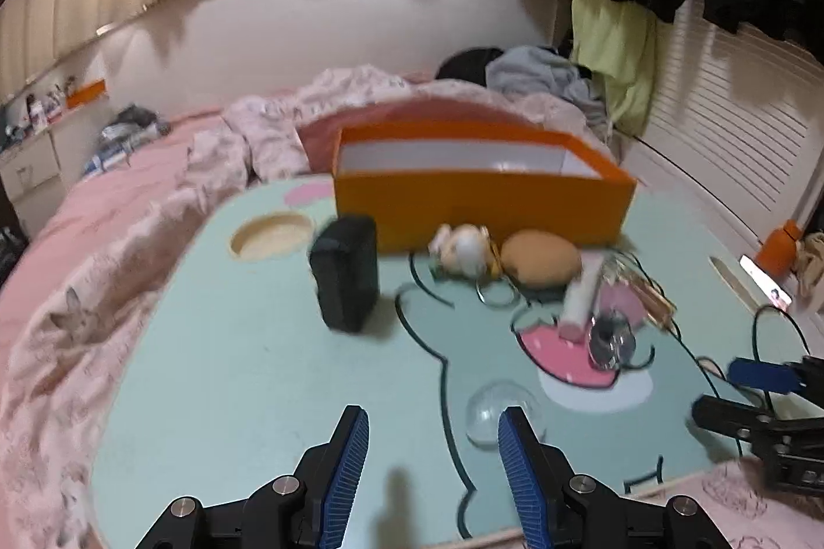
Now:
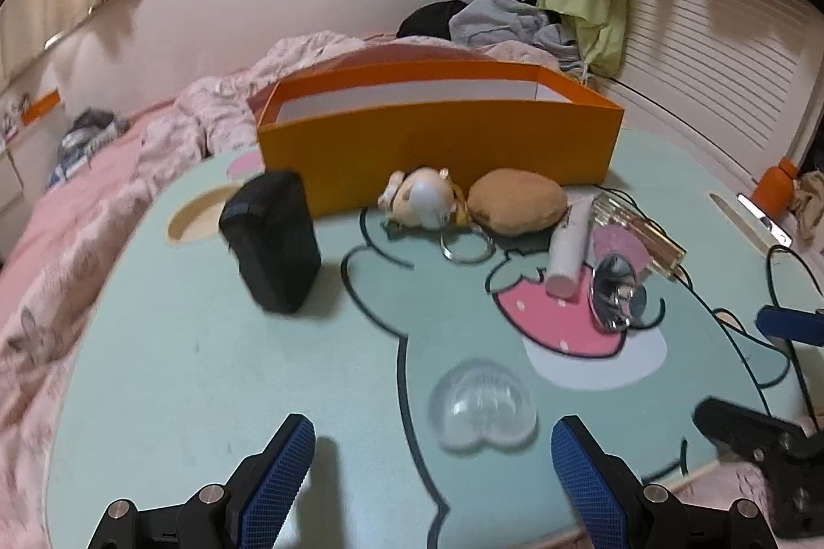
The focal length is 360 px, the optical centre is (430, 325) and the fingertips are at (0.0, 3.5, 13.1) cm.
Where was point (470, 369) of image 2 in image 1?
[498, 386]
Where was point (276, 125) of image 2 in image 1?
[348, 173]
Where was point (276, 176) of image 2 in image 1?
[358, 221]
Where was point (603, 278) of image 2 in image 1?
[601, 328]
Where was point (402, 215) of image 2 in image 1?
[448, 263]
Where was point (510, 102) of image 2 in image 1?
[541, 175]
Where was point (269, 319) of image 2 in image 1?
[334, 335]
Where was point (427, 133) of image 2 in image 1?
[470, 192]
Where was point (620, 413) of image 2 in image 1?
[609, 433]
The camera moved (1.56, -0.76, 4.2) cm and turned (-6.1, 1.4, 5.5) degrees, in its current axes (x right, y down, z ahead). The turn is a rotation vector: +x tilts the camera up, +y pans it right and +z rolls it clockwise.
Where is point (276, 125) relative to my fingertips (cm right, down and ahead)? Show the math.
In image 1: (348, 173)
Lens distortion: too large to triangulate
Depth ≈ 15.4 cm
Right of the camera ≈ -8.1 cm
Down from the camera ≈ -10.5 cm
Offset = (right, down, depth) - fingertips = (-8.1, -10.5, 15.4) - (0.0, 3.5, 13.1) = (-8.1, -14.0, 2.3) cm
Between the fingers? no
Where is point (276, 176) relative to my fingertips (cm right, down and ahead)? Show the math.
In image 1: (358, 221)
Lens distortion: too large to triangulate
Depth ≈ 13.1 cm
Right of the camera ≈ -6.4 cm
Down from the camera ≈ -6.2 cm
Offset = (right, down, depth) - fingertips = (-6.4, -6.2, 13.1) - (0.0, 3.5, 13.1) = (-6.4, -9.7, 0.0) cm
Between the fingers? no
